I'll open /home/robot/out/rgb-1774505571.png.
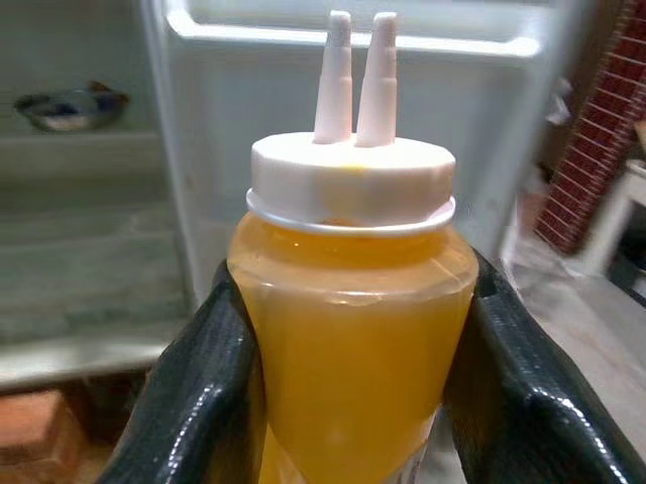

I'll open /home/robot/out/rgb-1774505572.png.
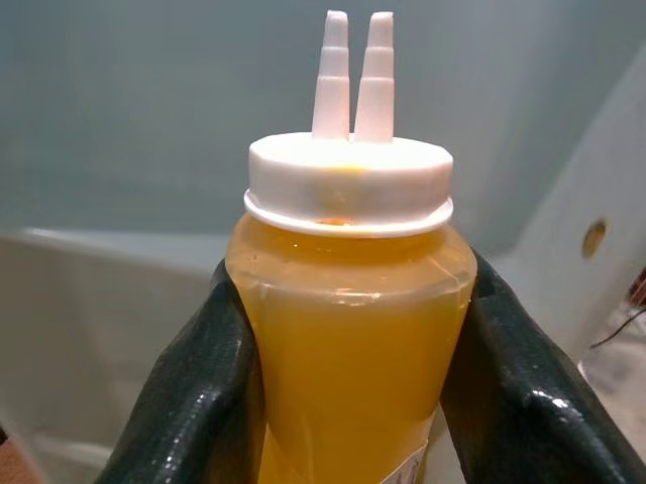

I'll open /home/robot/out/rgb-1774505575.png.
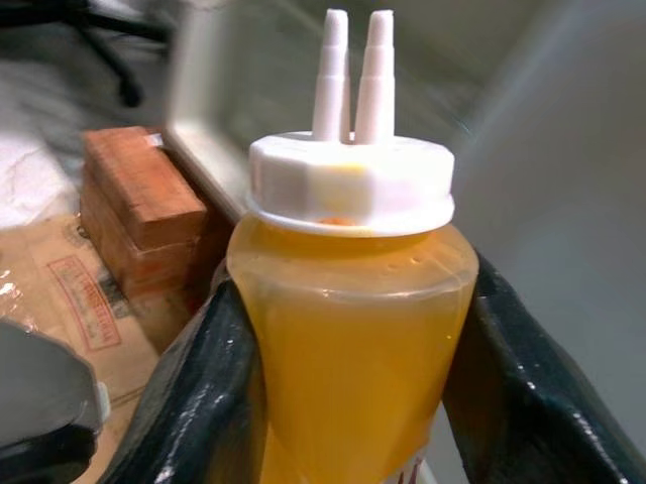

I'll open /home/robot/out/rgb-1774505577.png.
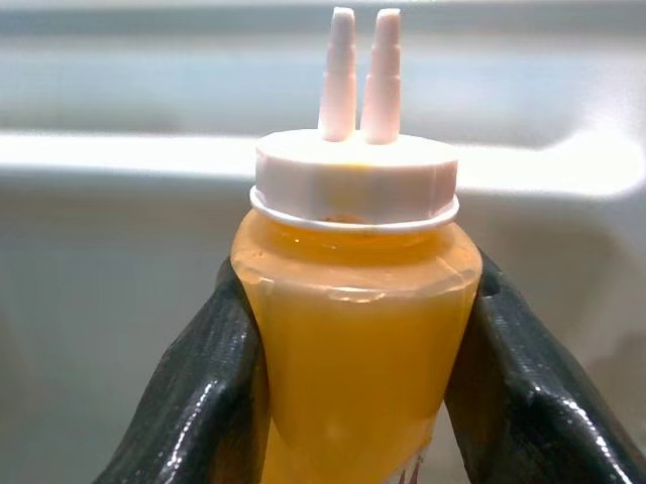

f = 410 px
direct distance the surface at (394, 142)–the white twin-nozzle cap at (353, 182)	1.4 cm
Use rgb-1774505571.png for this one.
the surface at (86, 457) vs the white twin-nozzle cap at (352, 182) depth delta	77.1 cm
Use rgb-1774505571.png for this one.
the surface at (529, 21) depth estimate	34.8 cm
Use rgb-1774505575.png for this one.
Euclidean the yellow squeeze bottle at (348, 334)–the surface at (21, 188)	89.3 cm
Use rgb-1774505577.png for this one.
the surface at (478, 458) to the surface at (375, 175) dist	4.8 cm
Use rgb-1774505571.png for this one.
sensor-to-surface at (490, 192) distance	45.8 cm
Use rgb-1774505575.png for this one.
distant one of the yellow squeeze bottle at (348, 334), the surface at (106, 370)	the surface at (106, 370)
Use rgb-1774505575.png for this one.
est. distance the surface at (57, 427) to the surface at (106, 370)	37.8 cm
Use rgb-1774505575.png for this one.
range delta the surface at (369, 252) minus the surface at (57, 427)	-17.8 cm
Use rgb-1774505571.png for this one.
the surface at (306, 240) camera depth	6.3 cm
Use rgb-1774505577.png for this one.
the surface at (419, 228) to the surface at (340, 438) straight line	4.0 cm
